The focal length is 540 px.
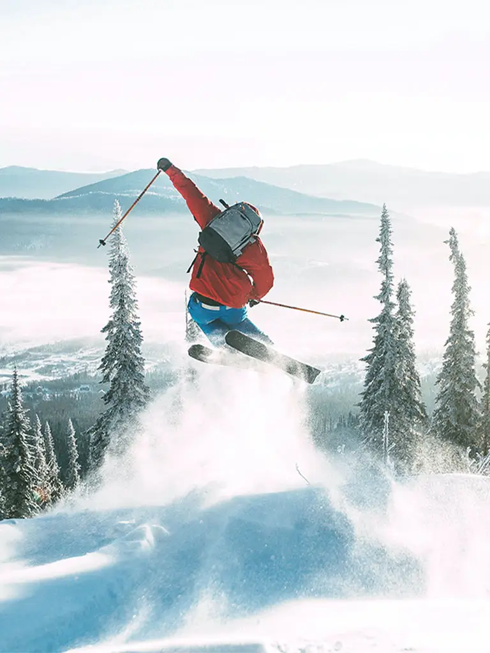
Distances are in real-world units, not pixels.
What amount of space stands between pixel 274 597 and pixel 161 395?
17.9 meters

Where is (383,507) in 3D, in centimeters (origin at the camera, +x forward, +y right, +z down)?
(841, 215, 281)

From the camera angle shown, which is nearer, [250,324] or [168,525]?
[168,525]

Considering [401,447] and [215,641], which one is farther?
[401,447]

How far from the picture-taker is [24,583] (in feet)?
21.2

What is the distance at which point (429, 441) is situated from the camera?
2719cm

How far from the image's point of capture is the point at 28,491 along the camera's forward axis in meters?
27.8

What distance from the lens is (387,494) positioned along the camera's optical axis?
8875 millimetres

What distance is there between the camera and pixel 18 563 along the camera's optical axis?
26.1ft

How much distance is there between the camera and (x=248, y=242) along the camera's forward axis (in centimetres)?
877

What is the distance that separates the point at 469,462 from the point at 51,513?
17.7 metres

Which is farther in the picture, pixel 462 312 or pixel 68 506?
pixel 462 312

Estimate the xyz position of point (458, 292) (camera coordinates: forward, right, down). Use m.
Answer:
(28.44, 11.16, -1.79)

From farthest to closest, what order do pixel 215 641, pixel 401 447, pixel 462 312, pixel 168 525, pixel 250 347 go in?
pixel 462 312
pixel 401 447
pixel 250 347
pixel 168 525
pixel 215 641

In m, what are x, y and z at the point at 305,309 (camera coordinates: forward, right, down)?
(11.73, 1.30, -0.36)

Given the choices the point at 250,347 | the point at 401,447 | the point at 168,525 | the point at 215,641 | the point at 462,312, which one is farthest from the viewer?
the point at 462,312

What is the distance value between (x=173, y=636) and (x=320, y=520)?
2.91 m

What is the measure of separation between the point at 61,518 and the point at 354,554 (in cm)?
539

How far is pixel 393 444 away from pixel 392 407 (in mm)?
1754

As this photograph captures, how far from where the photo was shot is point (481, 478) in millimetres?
9656

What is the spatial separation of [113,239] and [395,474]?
17818 millimetres

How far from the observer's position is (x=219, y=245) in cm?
871

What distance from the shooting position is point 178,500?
9188mm
